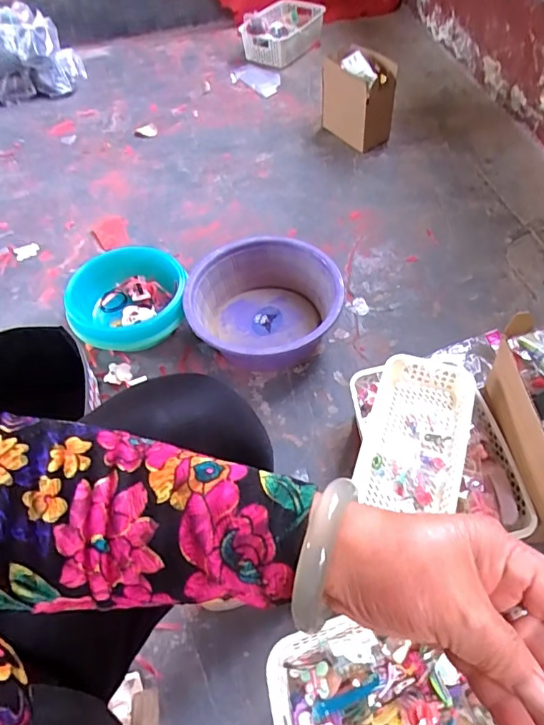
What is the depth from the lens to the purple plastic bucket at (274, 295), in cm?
94.5
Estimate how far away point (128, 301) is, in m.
0.93
